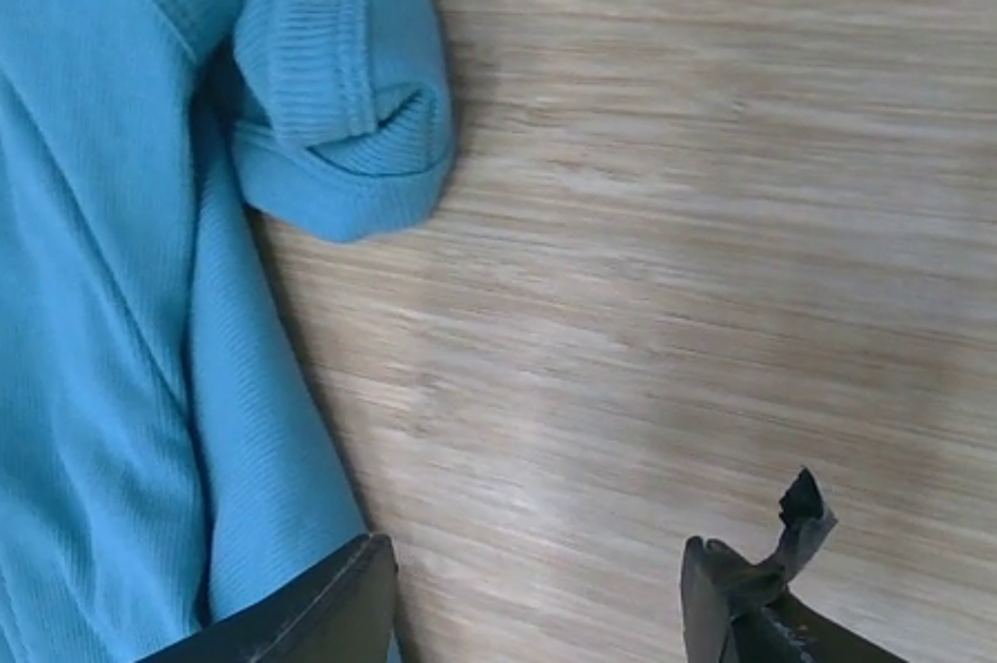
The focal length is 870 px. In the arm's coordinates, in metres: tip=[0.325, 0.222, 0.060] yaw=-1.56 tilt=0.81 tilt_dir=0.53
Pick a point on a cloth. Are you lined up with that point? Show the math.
Cloth: pixel (174, 74)
Where the gripper would land if it went straight down: (637, 505)
Error right in the picture ≈ -0.094 m
Error up in the picture ≈ 0.091 m
Picture right, in the arm's axes = (cos(yaw), sin(yaw)) = (cos(-1.56), sin(-1.56)) = (0.011, -1.000)
Picture up, in the arm's axes = (-sin(yaw), cos(yaw)) = (1.000, 0.011)
Move = error right × picture right + error up × picture up = -0.094 × (0.011, -1.000) + 0.091 × (1.000, 0.011) = (0.090, 0.095) m
New position = tip + move = (0.325, 0.222) + (0.090, 0.095) = (0.415, 0.317) m
Distance to move = √(0.090² + 0.095²) = 0.131 m
Lined up (within 0.02 m)? 0.131 ≥ 0.02, so no
